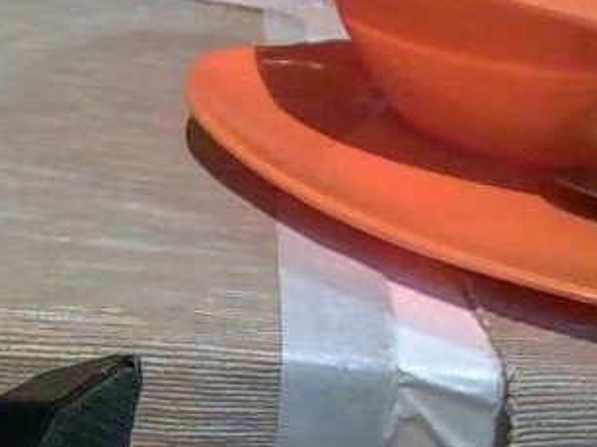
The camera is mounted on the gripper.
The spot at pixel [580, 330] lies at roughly 18 centimetres from the camera.
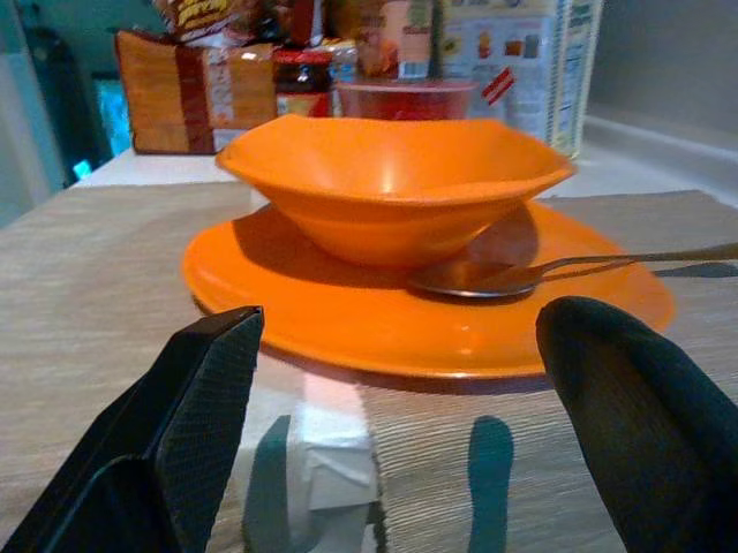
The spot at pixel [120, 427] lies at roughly 6 centimetres from the camera.
